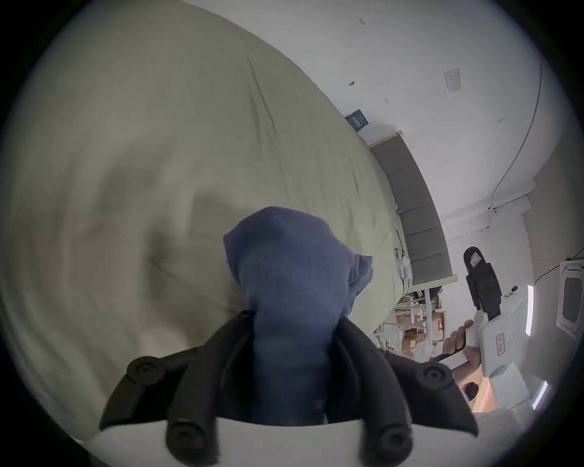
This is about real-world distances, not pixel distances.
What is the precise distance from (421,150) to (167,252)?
2043 mm

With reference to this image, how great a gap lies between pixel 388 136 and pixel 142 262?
1.616 m

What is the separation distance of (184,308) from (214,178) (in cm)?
11.2

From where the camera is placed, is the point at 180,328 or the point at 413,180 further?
the point at 413,180

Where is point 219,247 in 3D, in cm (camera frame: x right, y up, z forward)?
(-5.9, -1.1, 13.1)

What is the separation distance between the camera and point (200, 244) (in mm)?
120

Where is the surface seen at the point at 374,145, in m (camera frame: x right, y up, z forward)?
(0.681, 0.737, 1.204)

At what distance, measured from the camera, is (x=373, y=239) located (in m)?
0.487

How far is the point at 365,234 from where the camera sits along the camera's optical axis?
0.429 meters

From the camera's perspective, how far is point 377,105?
90.1 centimetres

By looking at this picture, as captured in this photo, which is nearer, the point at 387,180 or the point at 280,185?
the point at 280,185

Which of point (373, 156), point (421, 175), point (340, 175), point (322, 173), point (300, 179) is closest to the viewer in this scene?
point (300, 179)

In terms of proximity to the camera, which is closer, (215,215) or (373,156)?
(215,215)

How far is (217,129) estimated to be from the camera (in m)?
0.154

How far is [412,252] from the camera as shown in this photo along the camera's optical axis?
3.060 ft

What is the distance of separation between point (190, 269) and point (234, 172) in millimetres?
103

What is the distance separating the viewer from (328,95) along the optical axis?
0.853 meters

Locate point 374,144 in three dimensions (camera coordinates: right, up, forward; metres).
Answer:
(0.682, 0.742, 1.203)

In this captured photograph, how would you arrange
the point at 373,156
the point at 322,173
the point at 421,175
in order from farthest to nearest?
the point at 373,156 → the point at 421,175 → the point at 322,173

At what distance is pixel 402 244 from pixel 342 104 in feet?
3.267

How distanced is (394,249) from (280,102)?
767 millimetres

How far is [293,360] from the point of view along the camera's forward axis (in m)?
0.065

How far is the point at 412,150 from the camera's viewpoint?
132.0 cm
